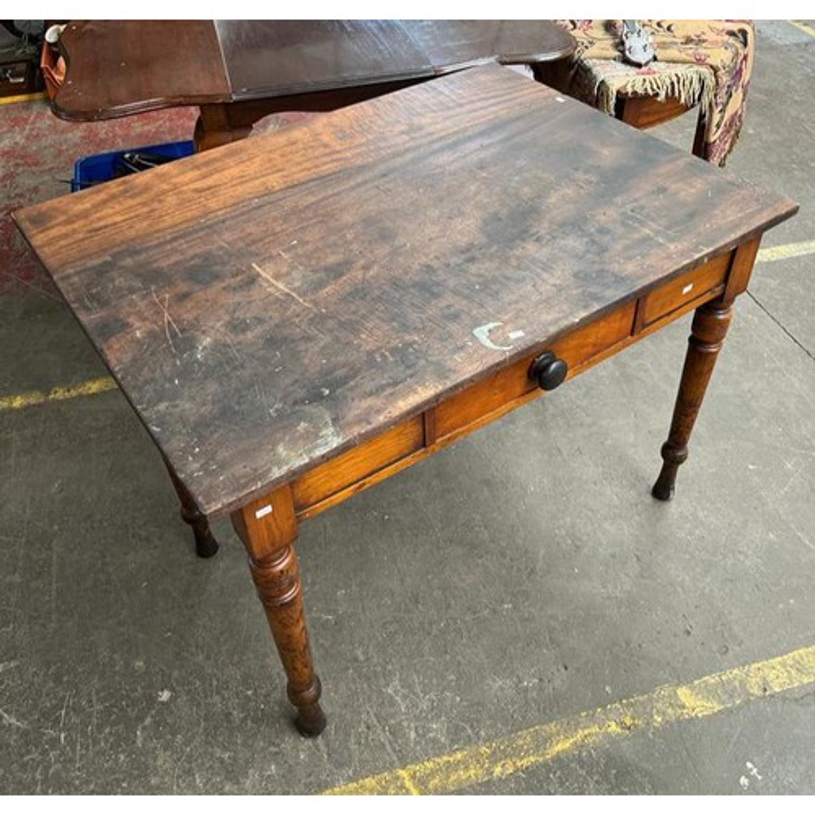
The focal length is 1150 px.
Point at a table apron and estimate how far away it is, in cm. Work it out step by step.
Location: (509, 388)
Edges: (294, 502), (757, 245)
Span in the image = √((757 − 294)² + (502 − 245)²) = 530 px
Physical span ≈ 92.3 cm
Depth = focal length × physical span / span in the image = 1150 × 92.3 / 530 = 200.3 cm
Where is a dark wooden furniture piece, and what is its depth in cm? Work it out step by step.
Location: (387, 294)
Edges: (113, 372), (791, 202)
Span in the image = √((791 − 113)² + (372 − 202)²) = 699 px
Physical span ≈ 126.0 cm
Depth = focal length × physical span / span in the image = 1150 × 126.0 / 699 = 207.3 cm
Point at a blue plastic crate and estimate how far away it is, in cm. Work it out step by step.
Location: (110, 162)
Edges: (74, 176), (193, 142)
Span in the image = √((193 − 74)² + (176 − 142)²) = 124 px
Physical span ≈ 37.6 cm
Depth = focal length × physical span / span in the image = 1150 × 37.6 / 124 = 348.7 cm
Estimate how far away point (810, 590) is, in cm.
263.6
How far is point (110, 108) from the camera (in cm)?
267.1
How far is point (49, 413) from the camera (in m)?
3.139
